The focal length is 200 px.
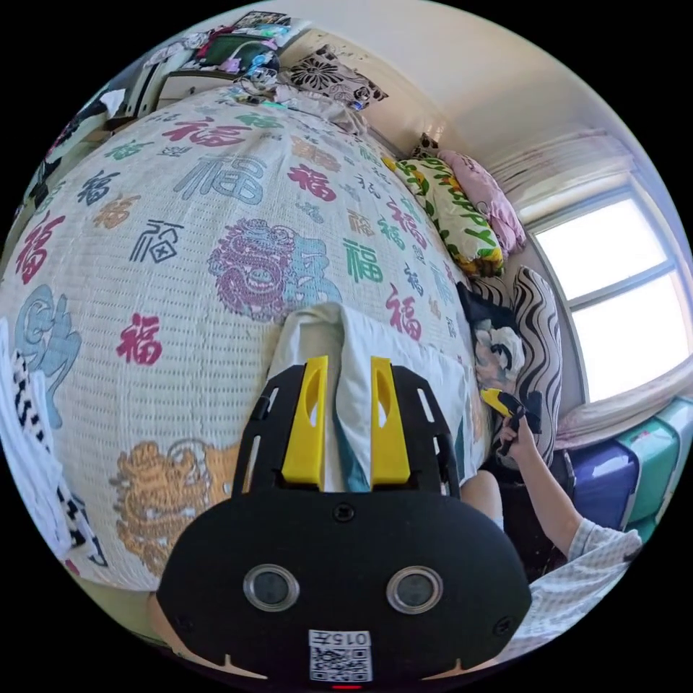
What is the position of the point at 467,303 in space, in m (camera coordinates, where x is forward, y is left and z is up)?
(0.700, -0.461, 0.196)

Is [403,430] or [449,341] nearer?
[403,430]

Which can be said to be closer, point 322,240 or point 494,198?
point 322,240

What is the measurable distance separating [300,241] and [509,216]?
49.19 inches

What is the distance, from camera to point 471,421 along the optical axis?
1.591 feet

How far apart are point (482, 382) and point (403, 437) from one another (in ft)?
2.339

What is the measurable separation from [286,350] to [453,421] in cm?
39.4

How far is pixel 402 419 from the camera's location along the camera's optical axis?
8.0cm

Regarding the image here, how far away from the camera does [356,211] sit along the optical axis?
39.6 cm

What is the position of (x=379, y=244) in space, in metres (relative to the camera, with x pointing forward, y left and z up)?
(0.403, -0.066, 0.238)

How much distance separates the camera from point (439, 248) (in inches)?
29.61

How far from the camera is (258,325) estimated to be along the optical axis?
0.202 meters

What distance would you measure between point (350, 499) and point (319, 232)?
35.1 centimetres

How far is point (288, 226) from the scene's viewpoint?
10.27 inches

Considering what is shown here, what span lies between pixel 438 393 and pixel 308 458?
38.2 cm

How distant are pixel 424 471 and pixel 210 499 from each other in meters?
0.186

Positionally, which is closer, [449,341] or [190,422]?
[190,422]

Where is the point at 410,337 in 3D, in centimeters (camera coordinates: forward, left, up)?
(37.6, -11.7, 3.1)

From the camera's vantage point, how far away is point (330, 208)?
342 mm

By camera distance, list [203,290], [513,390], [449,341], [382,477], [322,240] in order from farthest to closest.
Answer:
1. [513,390]
2. [449,341]
3. [322,240]
4. [203,290]
5. [382,477]

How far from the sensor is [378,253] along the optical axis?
0.391 meters

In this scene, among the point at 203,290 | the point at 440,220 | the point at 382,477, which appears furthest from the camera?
the point at 440,220

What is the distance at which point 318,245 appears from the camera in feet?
0.953
